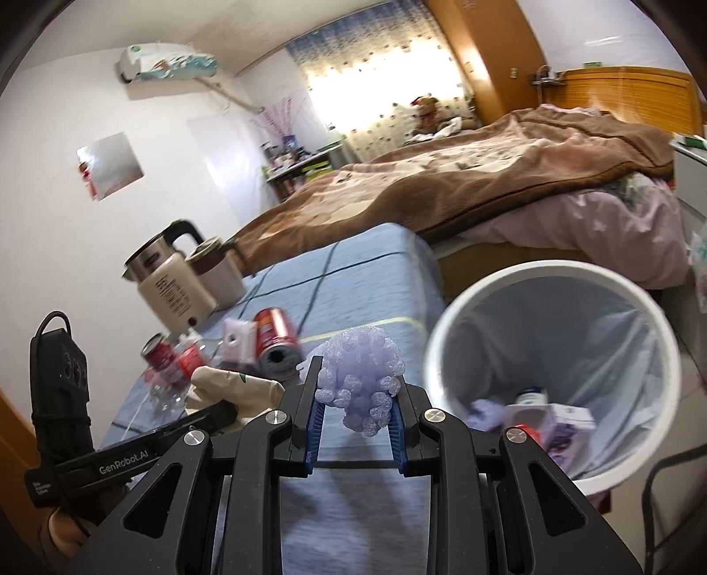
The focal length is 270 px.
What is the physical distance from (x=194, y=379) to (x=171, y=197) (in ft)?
5.919

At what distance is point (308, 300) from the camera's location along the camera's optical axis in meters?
0.402

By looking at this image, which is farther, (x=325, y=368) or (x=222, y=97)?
(x=222, y=97)

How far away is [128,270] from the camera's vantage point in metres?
0.443

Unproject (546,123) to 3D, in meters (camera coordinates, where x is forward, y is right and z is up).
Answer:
(0.919, 1.016, 0.908)

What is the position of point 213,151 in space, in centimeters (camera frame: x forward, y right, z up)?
(180.9, -114.7, 121.9)

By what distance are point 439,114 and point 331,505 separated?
2.793 m

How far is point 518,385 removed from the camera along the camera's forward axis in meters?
0.292

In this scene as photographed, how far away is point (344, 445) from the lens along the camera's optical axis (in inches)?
7.51

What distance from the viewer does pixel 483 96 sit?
5.188 ft

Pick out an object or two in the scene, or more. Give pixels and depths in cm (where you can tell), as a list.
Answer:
- white lined trash bin (446, 319): 24.7 cm
- lilac foam fruit net (363, 381)
- brown blanket (486, 177): 57.3 cm

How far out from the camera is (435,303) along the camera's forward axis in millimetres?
395

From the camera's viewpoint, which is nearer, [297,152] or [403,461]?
[403,461]

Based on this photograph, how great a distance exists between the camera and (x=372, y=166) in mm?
1484

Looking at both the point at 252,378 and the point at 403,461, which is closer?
the point at 403,461

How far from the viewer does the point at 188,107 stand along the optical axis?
4.989 ft

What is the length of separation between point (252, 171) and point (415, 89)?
1768 mm

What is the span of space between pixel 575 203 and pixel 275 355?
668mm
